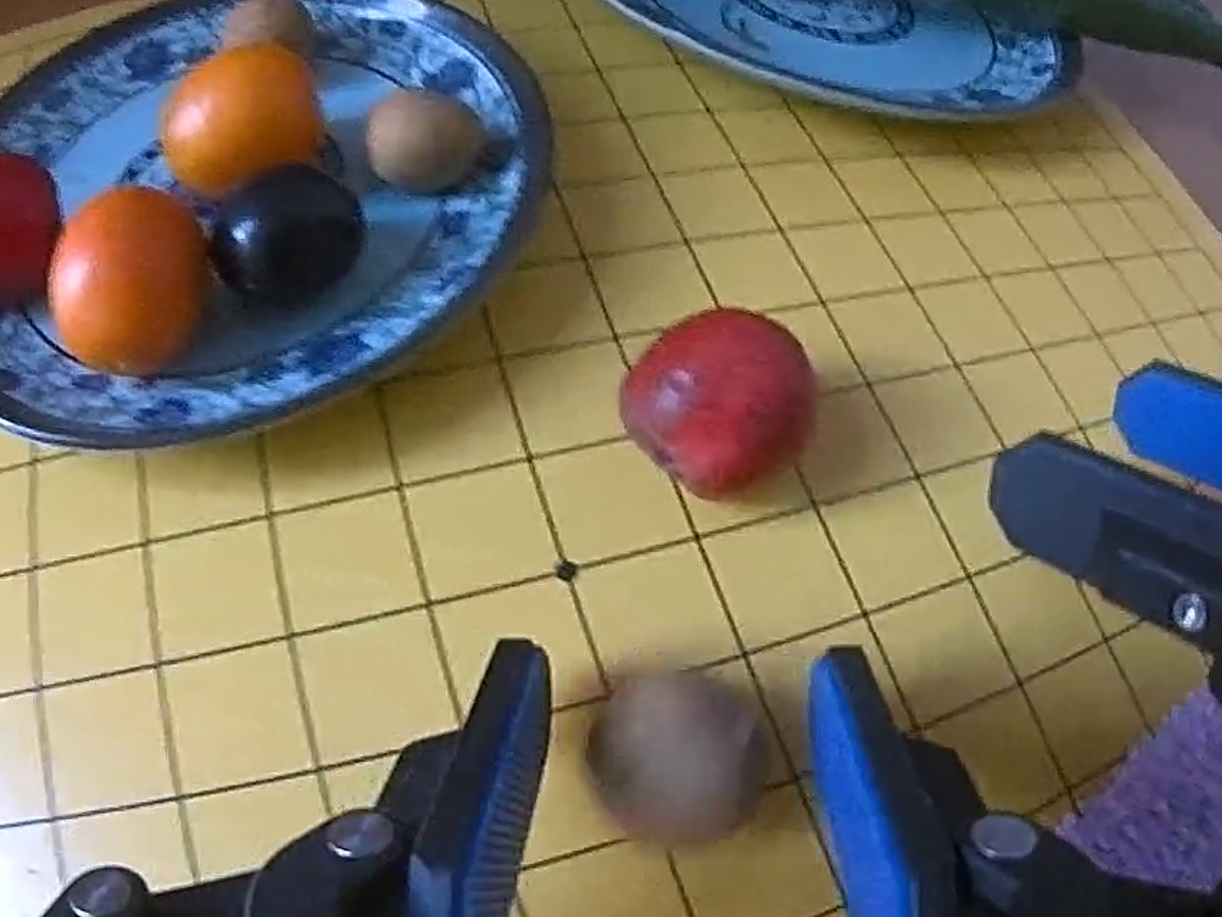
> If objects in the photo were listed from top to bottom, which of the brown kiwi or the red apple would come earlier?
the red apple
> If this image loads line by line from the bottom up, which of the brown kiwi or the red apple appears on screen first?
the brown kiwi
